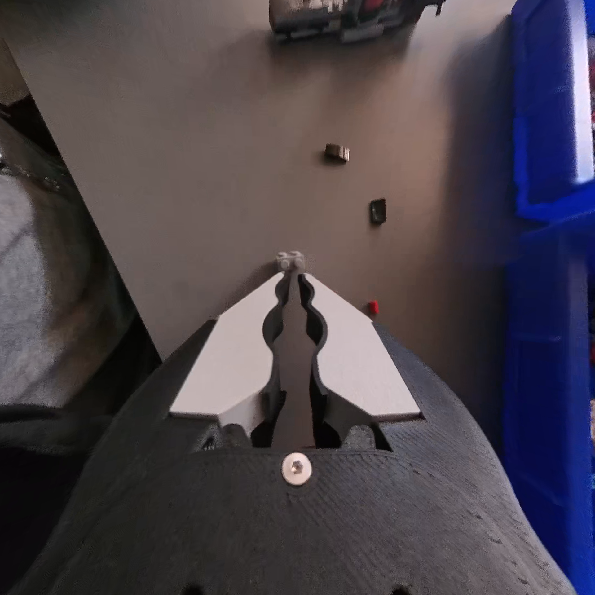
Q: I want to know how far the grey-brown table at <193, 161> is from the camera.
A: About 165 millimetres
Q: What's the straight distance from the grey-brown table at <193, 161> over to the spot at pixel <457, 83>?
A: About 215 millimetres
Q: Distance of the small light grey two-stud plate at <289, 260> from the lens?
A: About 164 millimetres
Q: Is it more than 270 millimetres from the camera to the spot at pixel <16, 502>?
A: No
